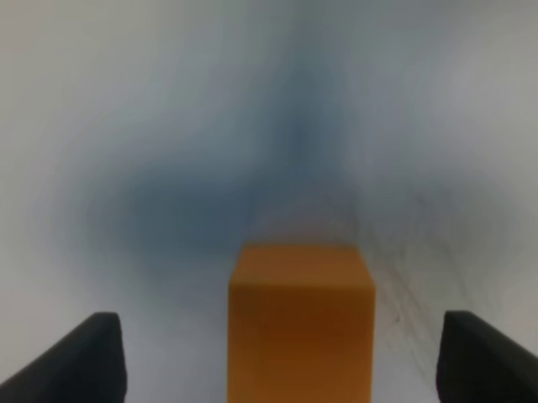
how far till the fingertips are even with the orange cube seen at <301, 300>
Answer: About 1.6 cm.
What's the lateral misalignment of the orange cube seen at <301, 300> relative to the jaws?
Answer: Right 0.4 cm.
